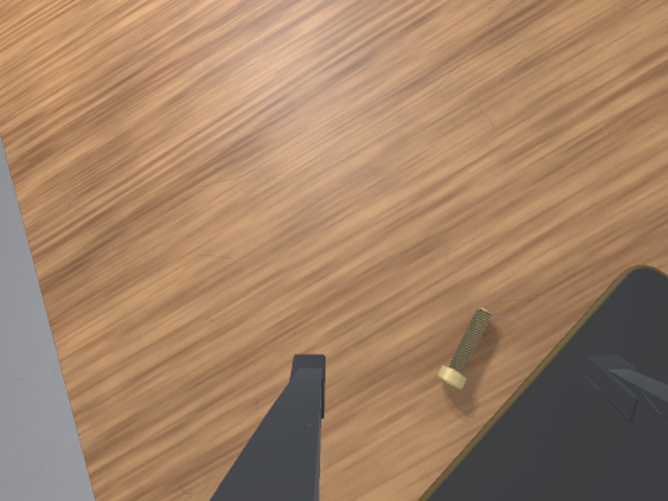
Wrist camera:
Query: Camera-to-point at 216,17 range?
Result: 31.8 centimetres
Query: Which one is deeper in the image, the bolt at 465,350 or the point at 646,38?
Result: the point at 646,38
Query: I'm wondering how far the phone at 576,423 is from the bolt at 465,350.
Result: 5.3 centimetres
Query: Between the point at 544,153 and the phone at 576,423, what's closest to the camera?
Result: the phone at 576,423
Query: From where the camera sits, does the point at 98,57 lie nearer than the point at 576,337?
Result: no
Query: What depth would a depth sensor at the camera report for the point at 86,306?
Result: 26.9 centimetres
Query: Can you tell how far the point at 401,185 is from the camera?
Result: 24.7 centimetres
